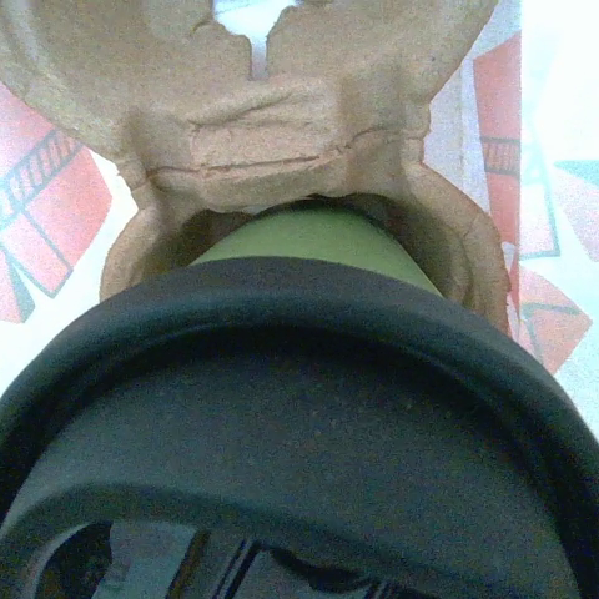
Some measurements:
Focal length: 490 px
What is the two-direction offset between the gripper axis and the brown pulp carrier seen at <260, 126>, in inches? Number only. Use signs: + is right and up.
[-0.3, 2.2]
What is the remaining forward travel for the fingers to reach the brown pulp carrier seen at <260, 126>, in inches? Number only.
2.8
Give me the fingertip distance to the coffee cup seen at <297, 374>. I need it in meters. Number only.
0.040
